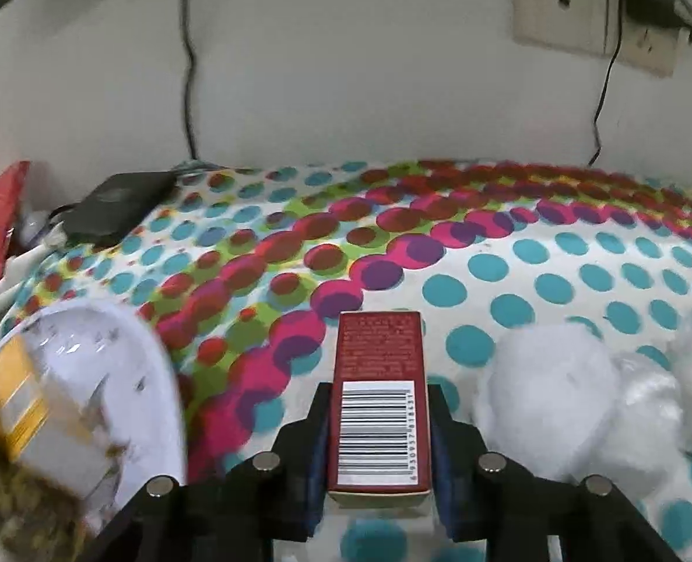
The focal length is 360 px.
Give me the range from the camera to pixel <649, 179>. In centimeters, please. around 26.2 cm
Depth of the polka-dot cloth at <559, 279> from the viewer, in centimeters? around 18.5 cm
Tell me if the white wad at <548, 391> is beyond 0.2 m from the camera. no
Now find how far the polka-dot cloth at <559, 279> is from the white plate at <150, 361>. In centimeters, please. around 22.6 cm
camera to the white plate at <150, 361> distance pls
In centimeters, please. around 15.0 cm
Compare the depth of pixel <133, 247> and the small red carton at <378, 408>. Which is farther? pixel <133, 247>
